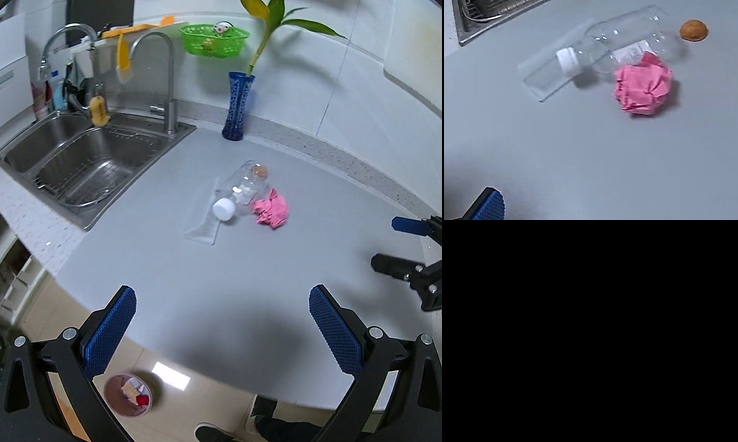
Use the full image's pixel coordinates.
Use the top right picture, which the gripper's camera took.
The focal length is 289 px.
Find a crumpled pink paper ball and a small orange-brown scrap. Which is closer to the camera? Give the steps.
Crumpled pink paper ball: at (645, 89), depth ~ 27.3 cm
Small orange-brown scrap: at (693, 30), depth ~ 34.3 cm
Compare the depths: 27.3 < 34.3
Closer: crumpled pink paper ball
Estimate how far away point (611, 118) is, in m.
0.296
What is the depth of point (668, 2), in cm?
40.4
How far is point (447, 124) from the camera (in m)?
0.315
